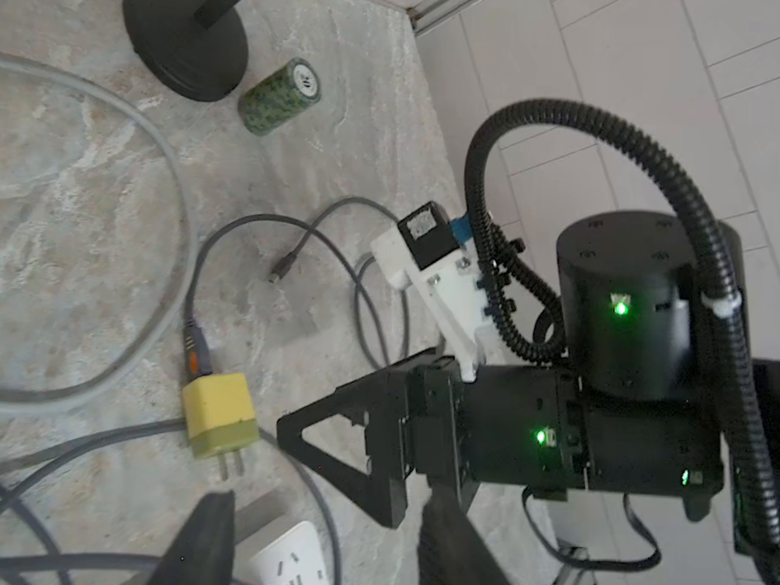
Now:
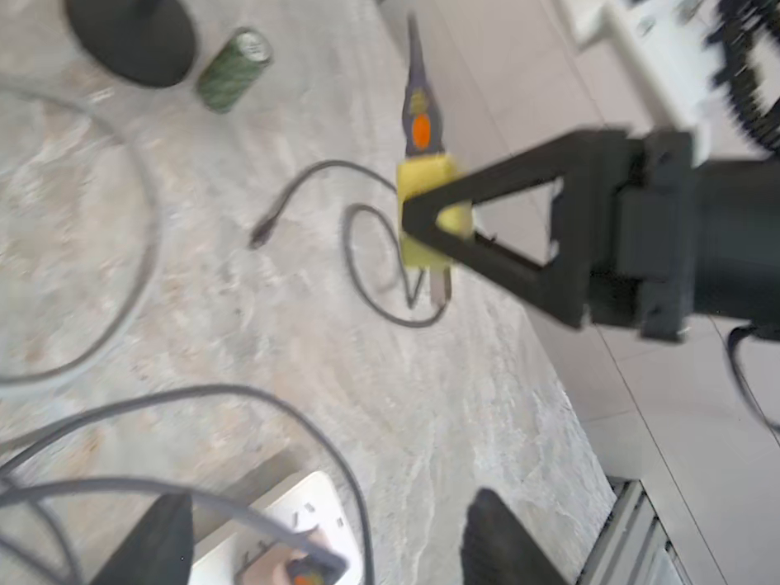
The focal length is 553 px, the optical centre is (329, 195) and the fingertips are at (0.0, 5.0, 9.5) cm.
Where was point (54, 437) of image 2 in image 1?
[63, 460]
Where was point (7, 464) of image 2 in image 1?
[15, 485]
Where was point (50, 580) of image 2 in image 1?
out of view
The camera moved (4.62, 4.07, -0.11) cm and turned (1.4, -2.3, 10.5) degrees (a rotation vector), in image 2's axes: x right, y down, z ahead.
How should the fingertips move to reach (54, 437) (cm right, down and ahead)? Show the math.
Match in image 1: (63, 460)
Lens distortion: small
Corrected for the turn = (63, 460) rotated by (-1.4, 2.3, -10.5) degrees = (140, 514)
Disparity in x = 140 - 54 = 86 px
Pixels from centre = 140 - 329 = -189 px
Depth = (focal length * move right - pixels from centre * move ahead) / disparity = (553 * 4.62 - (-189) * (-0.11)) / 86 = (2554.86 - 20.79) / 86 = 2534.07 / 86 = 29.5 cm
Right of the camera: about -14.6 cm
Down from the camera: about 12.0 cm
Offset = (right, down, depth) - fingertips = (-14.6, 12.0, 29.5) - (0.0, 5.0, 9.5) = (-14.6, 7.0, 20.0) cm
Is that point where the fingertips would close? no
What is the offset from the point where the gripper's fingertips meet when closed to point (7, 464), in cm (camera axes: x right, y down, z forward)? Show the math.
Match in image 1: (15, 485)
Lens distortion: small
Corrected for the turn = (15, 485) rotated by (-1.4, 2.3, -10.5) degrees = (98, 547)
Disparity in x = 98 - 7 = 91 px
Pixels from centre = 98 - 329 = -231 px
Depth = (focal length * move right - pixels from centre * move ahead) / disparity = (553 * 4.62 - (-231) * (-0.11)) / 91 = (2554.86 - 25.41) / 91 = 2529.45 / 91 = 27.8 cm
Right of the camera: about -16.2 cm
Down from the camera: about 12.6 cm
Offset = (right, down, depth) - fingertips = (-16.2, 12.6, 27.8) - (0.0, 5.0, 9.5) = (-16.2, 7.6, 18.3) cm
Is that point where the fingertips would close? no
